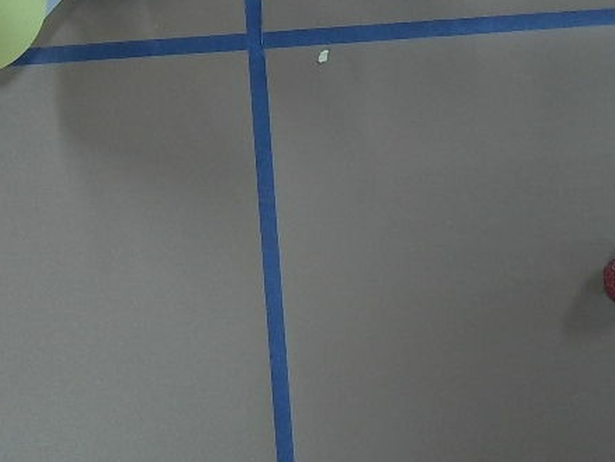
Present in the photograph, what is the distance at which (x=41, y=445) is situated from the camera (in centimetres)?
38.4

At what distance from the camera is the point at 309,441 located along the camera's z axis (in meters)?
0.38

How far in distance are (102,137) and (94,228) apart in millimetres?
53

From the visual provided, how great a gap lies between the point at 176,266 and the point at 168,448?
0.346 ft

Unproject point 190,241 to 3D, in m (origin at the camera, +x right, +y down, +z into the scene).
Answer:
(-0.068, 0.006, 0.380)

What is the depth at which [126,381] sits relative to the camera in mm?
382

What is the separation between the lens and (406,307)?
38.0cm

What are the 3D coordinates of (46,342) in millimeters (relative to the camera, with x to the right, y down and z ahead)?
(-151, 64, 382)

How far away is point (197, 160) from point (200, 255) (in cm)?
5.5

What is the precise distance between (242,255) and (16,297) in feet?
0.44

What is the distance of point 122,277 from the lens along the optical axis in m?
0.38

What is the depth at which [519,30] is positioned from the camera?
1.229 ft

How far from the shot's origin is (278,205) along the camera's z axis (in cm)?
37.9

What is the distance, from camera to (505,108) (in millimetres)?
376

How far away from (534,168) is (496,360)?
0.374 feet

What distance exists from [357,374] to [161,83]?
20.4 centimetres

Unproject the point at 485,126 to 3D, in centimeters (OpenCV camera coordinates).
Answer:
(10.4, -6.1, 37.6)

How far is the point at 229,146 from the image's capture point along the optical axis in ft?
1.24
